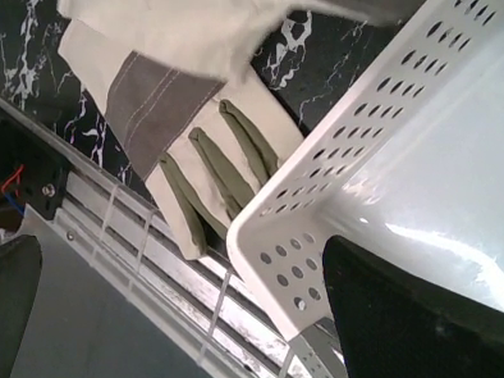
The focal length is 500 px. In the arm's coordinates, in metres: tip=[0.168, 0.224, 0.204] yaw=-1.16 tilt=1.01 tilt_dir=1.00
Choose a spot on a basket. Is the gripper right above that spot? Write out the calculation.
Basket: at (452, 162)
Going straight down, the gripper lands at: (402, 193)
Gap right in the picture ≈ 0.026 m
Gap up in the picture ≈ 0.019 m
Picture right, in the arm's axes = (cos(yaw), sin(yaw)) = (cos(-1.16), sin(-1.16)) = (0.399, -0.917)
Picture up, in the arm's axes = (-sin(yaw), cos(yaw)) = (0.917, 0.399)
Move = gap right × picture right + gap up × picture up = 0.026 × (0.399, -0.917) + 0.019 × (0.917, 0.399) = (0.028, -0.016) m
Goal = tip + move = (0.168, 0.224) + (0.028, -0.016) = (0.196, 0.208) m
Distance to move = √(0.028² + (-0.016)²) = 0.032 m
Lined up (within 0.02 m)? 0.032 ≥ 0.02, so no
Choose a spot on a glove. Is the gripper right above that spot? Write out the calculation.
Glove: at (205, 141)
Going straight down, the gripper lands at: (402, 193)
Gap right in the picture ≈ -0.137 m
Gap up in the picture ≈ 0.028 m
Picture right, in the arm's axes = (cos(yaw), sin(yaw)) = (cos(-1.16), sin(-1.16)) = (0.399, -0.917)
Picture up, in the arm's axes = (-sin(yaw), cos(yaw)) = (0.917, 0.399)
Move = gap right × picture right + gap up × picture up = -0.137 × (0.399, -0.917) + 0.028 × (0.917, 0.399) = (-0.029, 0.137) m
Goal = tip + move = (0.168, 0.224) + (-0.029, 0.137) = (0.139, 0.361) m
Distance to move = √((-0.029)² + 0.137²) = 0.140 m
Lined up (within 0.02 m)? 0.140 ≥ 0.02, so no
